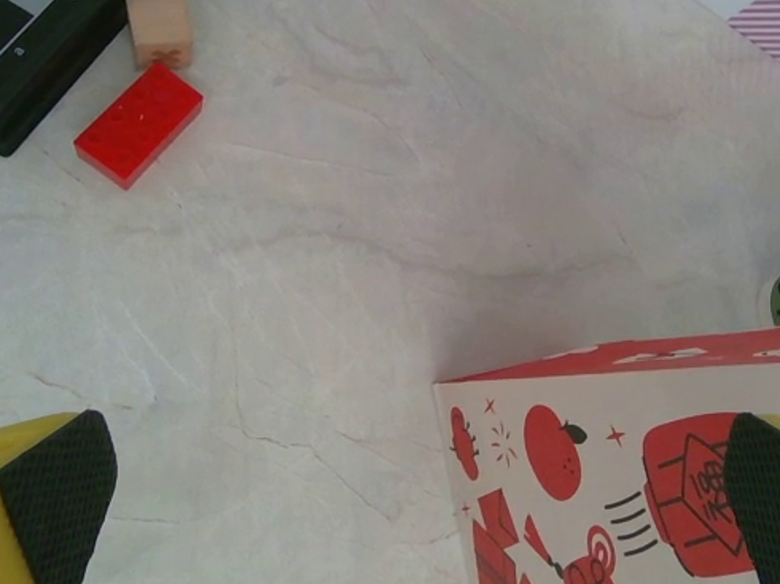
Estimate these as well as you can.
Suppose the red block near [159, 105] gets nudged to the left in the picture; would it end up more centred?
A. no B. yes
A
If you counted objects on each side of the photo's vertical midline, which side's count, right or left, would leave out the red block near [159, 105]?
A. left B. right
B
